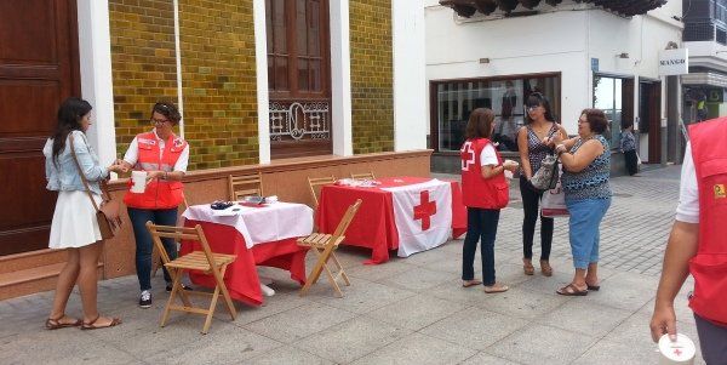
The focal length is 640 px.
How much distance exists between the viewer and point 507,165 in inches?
223

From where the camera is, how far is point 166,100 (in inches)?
266

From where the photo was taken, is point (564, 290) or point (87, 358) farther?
point (564, 290)

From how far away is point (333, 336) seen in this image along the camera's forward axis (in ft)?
15.5

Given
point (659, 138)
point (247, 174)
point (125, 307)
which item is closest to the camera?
point (125, 307)

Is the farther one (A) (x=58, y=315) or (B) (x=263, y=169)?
(B) (x=263, y=169)

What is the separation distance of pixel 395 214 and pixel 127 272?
2886 millimetres

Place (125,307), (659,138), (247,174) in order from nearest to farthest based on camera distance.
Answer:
(125,307)
(247,174)
(659,138)

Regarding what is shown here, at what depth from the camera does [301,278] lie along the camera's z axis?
19.4 ft

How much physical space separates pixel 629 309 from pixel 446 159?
1179 centimetres

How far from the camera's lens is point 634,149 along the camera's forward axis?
16.8 meters

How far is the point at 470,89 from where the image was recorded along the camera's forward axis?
53.5 feet

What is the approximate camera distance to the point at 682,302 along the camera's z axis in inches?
216

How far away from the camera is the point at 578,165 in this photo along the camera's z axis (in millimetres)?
5391

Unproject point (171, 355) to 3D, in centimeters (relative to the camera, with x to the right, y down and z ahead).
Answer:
(-129, 117, 434)

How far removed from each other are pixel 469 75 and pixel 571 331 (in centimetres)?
1188

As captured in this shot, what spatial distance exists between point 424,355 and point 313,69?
5.42 m

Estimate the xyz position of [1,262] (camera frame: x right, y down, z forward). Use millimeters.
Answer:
(-3265, 722, 5816)

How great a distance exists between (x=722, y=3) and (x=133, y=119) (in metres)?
22.1

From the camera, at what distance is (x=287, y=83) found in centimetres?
852

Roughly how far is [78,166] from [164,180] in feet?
2.75

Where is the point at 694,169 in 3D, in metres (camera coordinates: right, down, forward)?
(1.09, -0.04, 2.12)

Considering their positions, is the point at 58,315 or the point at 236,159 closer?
the point at 58,315
